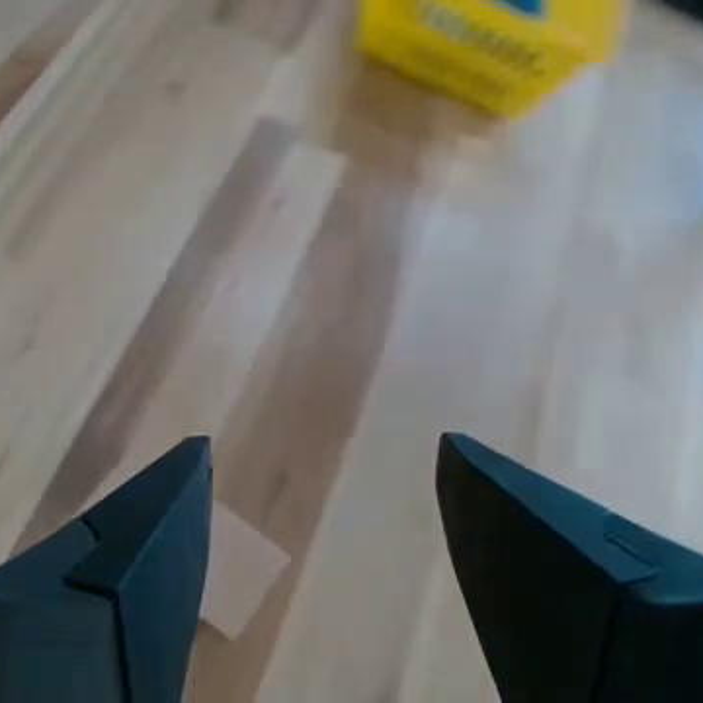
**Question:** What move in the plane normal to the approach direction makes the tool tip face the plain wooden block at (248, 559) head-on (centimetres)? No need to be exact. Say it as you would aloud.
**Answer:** Left two centimetres / down eight centimetres.

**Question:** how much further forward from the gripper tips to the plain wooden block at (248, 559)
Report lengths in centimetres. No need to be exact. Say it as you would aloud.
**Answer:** Eight centimetres.

